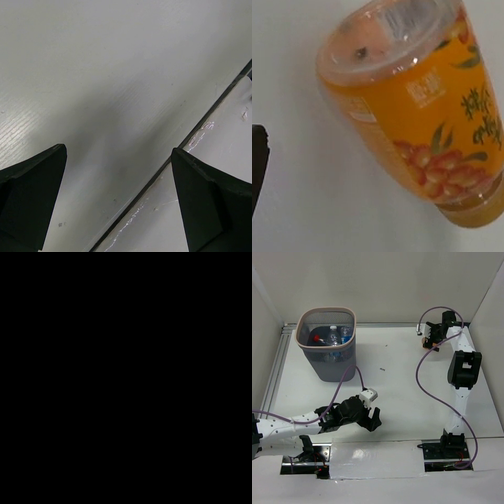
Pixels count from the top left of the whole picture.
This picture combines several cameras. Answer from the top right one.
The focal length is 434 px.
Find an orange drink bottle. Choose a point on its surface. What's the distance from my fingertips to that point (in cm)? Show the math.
Where the fingertips would meet: pixel (388, 136), depth ≈ 14.9 cm
Orange drink bottle: pixel (413, 100), depth ≈ 14.8 cm
Forward = object depth − fingertip depth = 14.8 − 14.9 = -0.1 cm
Right of the fingertips ≈ 0.8 cm
Down from the fingertips ≈ -1.2 cm
Straight-line distance = √(forward² + right² + down²) = √((-0.1)² + 0.8² + (-1.2)²) = 1.4 cm
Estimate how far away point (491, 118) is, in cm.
17.3
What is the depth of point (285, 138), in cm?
19.8
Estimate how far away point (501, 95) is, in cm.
24.3
